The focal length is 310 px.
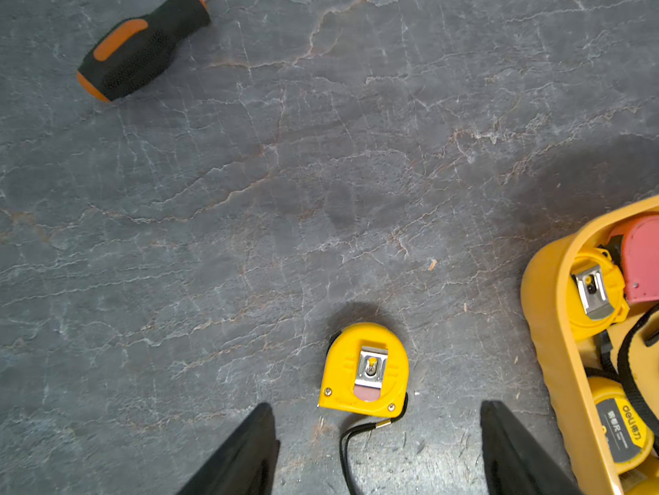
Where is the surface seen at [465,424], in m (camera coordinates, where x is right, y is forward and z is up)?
(0.102, 0.214, -0.123)

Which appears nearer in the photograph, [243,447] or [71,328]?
[243,447]

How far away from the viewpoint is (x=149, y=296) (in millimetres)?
242

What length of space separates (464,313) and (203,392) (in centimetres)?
19.8

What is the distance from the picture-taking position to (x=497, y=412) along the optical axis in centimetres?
8.0

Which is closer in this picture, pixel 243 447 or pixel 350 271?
pixel 243 447

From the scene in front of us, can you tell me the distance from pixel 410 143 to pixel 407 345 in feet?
0.479

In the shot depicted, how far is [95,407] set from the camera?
0.783 ft

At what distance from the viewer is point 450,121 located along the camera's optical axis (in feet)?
0.769

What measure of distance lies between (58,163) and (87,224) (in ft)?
0.157

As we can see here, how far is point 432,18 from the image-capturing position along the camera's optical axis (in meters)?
0.243

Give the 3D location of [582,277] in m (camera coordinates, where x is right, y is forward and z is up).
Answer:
(0.171, 0.183, -0.019)

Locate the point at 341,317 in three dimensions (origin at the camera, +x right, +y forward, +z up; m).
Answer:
(0.011, 0.229, -0.049)

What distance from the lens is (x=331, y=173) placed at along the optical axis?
239 mm

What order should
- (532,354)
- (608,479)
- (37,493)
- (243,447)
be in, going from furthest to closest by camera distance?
(37,493) → (532,354) → (608,479) → (243,447)

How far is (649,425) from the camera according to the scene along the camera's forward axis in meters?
0.171

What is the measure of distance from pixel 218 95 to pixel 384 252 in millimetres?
171

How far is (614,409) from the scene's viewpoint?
0.586ft

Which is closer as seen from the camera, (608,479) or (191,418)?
(608,479)

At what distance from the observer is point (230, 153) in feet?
0.810

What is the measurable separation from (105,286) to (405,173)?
0.765 ft

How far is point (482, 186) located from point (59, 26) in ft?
1.130

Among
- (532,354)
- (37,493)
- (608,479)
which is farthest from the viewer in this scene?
(37,493)
